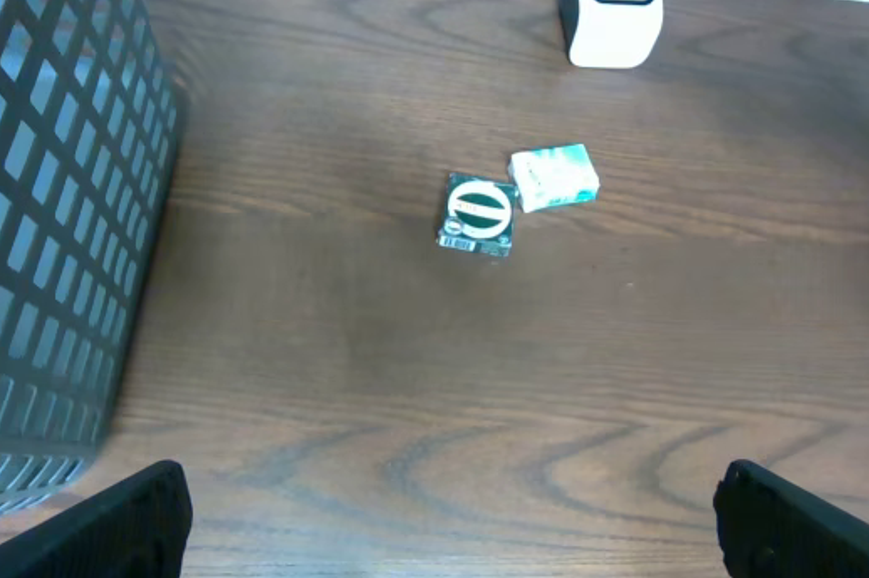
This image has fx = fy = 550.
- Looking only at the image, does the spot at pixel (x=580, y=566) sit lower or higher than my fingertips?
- lower
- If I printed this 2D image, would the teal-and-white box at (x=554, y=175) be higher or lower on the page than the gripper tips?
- higher
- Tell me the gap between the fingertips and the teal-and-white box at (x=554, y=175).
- 435 mm
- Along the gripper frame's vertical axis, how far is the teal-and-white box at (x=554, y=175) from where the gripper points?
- 42 mm down
